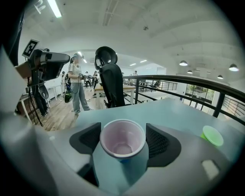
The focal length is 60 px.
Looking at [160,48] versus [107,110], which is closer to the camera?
[107,110]

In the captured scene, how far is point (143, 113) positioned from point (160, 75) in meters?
0.773

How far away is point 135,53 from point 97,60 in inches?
117.04

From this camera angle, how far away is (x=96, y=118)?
23.4cm

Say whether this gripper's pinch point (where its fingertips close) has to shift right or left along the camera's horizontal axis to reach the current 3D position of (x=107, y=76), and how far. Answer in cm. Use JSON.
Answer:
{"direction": "left", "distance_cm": 11.7}

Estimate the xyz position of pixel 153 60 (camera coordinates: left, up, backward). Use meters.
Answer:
(-1.904, 2.266, -3.034)

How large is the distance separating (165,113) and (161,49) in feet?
15.395

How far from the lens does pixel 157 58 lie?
3071 millimetres

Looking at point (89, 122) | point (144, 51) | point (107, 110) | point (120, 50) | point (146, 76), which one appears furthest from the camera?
point (144, 51)

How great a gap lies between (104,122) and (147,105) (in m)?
0.300

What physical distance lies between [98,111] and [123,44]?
3090 mm

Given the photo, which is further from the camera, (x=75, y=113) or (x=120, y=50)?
(x=120, y=50)

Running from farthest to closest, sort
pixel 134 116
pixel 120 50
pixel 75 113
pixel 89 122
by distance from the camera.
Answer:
1. pixel 120 50
2. pixel 75 113
3. pixel 134 116
4. pixel 89 122

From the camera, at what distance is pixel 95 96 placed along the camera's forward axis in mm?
2899

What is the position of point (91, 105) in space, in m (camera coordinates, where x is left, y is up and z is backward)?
(1.197, -0.356, -2.024)

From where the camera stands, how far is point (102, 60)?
451mm

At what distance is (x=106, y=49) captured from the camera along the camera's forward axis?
33.7 centimetres

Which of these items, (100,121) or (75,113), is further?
(75,113)

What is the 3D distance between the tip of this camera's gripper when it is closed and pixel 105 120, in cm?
14.6

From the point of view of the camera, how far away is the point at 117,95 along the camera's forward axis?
384 mm

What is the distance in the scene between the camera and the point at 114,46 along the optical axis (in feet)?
6.781

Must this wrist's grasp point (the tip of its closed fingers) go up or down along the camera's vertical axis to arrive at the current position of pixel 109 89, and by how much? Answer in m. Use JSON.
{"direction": "up", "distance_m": 0.122}

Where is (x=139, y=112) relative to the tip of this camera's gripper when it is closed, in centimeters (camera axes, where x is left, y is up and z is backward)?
(-9.9, -3.5, -19.3)

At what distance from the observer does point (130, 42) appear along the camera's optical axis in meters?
2.180

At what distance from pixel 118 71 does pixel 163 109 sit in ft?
1.200

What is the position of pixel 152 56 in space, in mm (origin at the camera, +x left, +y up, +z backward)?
(-1809, 2442, -2891)

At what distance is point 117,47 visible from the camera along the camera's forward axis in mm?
2157
